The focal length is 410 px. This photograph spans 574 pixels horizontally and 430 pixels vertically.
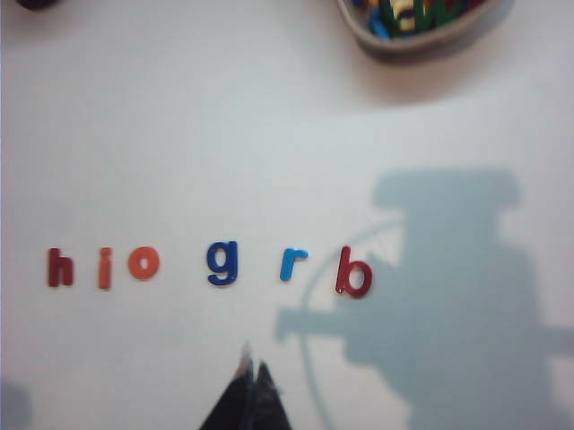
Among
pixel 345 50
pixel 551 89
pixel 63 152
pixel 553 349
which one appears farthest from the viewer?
pixel 63 152

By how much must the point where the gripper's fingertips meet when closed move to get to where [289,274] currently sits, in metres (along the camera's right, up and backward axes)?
(0.007, -0.006, -0.191)

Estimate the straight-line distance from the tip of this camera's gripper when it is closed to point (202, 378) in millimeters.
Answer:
222

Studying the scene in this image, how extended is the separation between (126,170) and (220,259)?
11.6 centimetres

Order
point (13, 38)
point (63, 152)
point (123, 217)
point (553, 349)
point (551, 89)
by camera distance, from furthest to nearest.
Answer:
point (13, 38)
point (63, 152)
point (123, 217)
point (551, 89)
point (553, 349)

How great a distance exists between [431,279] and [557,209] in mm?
87

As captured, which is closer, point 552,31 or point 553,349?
point 553,349

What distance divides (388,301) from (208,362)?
13.6 centimetres

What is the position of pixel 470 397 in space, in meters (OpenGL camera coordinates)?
(0.107, -0.111, -0.247)

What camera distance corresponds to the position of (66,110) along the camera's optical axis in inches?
14.67

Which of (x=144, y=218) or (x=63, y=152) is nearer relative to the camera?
(x=144, y=218)

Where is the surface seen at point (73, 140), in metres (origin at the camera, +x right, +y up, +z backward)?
(-0.194, 0.065, -0.364)

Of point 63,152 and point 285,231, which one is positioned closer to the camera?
point 285,231

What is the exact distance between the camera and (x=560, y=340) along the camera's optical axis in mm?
240

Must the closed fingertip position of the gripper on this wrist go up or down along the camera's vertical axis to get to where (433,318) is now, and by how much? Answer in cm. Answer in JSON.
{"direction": "down", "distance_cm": 3.0}

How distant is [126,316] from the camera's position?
319 mm

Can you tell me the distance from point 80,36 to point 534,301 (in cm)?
43.3

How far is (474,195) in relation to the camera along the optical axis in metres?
0.27

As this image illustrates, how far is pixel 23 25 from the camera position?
410mm

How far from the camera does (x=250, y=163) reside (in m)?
0.31

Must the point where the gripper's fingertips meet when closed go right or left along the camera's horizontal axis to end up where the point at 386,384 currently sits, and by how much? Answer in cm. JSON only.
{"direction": "right", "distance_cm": 6.9}

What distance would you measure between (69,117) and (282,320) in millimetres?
266

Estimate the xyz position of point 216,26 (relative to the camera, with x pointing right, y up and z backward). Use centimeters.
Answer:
(-6.4, 15.9, -34.7)

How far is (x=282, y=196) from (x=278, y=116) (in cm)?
6.4

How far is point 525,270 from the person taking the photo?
251mm

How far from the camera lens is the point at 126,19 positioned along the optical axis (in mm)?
375

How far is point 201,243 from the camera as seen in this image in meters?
0.31
